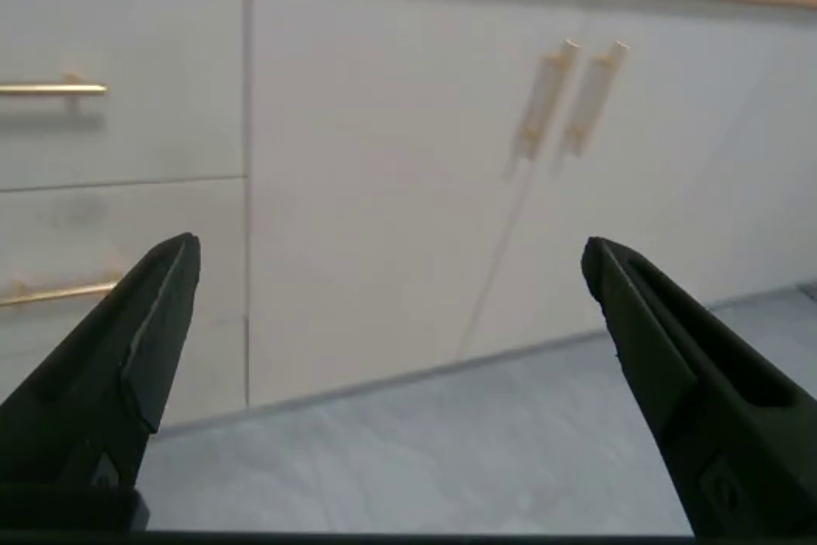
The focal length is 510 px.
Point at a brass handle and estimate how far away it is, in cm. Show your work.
Location: (610, 61)
Edge pixels: (572, 145), (617, 41)
Apparent span = sqrt((617 - 572)^2 + (145 - 41)^2) = 113 px
Physical span: about 15.3 cm
Distance = focal length * physical span / apparent span = 510 * 15.3 / 113 = 69.1 cm
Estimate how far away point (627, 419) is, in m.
1.10
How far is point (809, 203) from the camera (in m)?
1.20
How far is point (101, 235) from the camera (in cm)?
59.7
